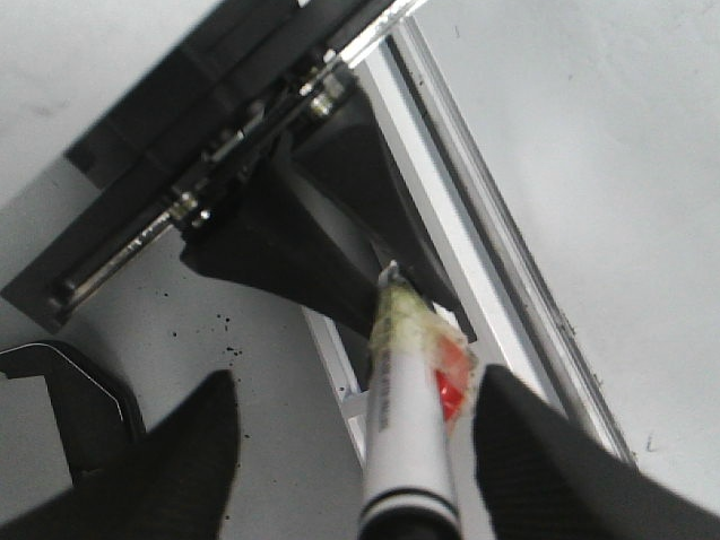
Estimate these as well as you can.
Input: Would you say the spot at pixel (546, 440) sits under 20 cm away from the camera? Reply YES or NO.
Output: YES
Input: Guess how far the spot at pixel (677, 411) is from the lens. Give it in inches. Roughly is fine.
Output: 8 in
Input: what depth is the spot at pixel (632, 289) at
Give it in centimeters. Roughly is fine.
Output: 22 cm
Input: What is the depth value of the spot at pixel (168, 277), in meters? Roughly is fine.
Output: 1.09 m
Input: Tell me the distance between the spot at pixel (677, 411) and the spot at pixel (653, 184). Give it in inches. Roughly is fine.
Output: 3 in
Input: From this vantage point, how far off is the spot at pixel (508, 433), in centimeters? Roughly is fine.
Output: 9 cm
